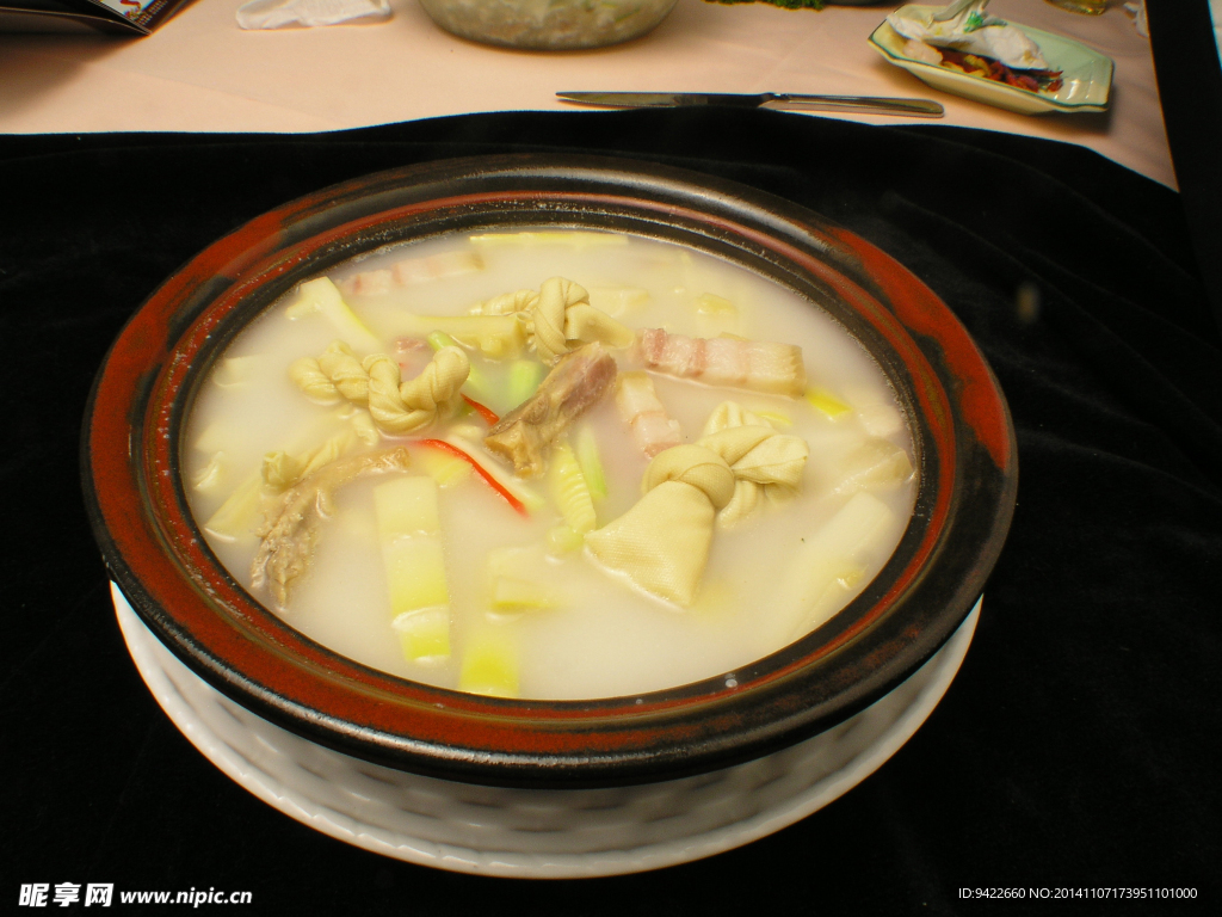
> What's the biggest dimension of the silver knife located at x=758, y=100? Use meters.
about 0.221 metres
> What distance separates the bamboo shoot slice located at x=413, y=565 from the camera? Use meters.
about 0.351 metres
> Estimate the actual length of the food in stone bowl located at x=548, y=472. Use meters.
about 0.315 metres
